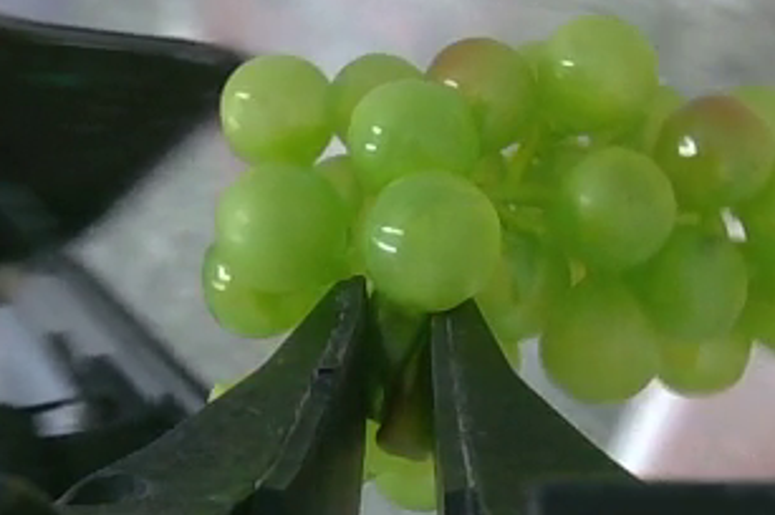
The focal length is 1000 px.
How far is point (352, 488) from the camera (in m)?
0.12
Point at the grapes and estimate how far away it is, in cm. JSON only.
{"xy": [569, 213], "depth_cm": 14.9}
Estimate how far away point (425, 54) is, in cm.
45.8
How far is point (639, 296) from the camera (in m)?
0.16
